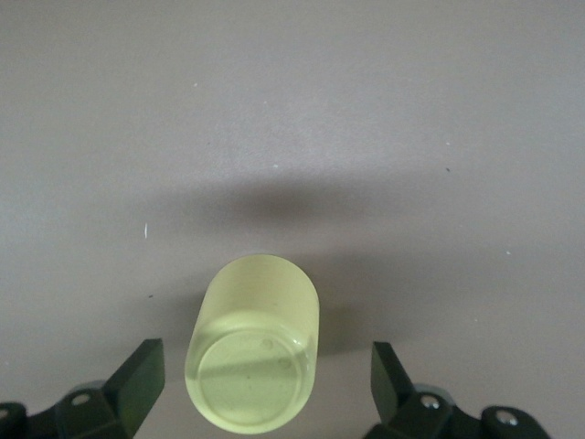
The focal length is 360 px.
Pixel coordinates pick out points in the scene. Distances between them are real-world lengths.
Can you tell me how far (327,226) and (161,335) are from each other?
0.131 m

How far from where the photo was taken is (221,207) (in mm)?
225

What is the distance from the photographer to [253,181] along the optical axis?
22.4cm

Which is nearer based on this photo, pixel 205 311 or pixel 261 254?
pixel 205 311

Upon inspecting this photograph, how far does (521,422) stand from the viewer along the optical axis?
0.093 metres

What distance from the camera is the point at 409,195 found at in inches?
8.90

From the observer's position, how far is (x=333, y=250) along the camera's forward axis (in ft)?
0.751

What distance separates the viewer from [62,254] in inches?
8.94

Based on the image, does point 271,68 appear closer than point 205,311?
No

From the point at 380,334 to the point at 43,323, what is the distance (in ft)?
0.733

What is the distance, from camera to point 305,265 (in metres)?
0.230

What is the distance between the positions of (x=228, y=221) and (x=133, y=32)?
12.9cm

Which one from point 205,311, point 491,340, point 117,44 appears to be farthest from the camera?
point 491,340

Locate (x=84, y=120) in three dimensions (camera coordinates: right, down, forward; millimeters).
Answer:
(-131, -63, 219)

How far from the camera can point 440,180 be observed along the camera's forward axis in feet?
0.740

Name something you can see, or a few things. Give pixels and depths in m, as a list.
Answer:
- yellow cup (256, 347): 0.144 m

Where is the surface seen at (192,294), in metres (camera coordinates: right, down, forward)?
(-0.067, 0.048, 0.231)

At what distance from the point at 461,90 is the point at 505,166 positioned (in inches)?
2.24
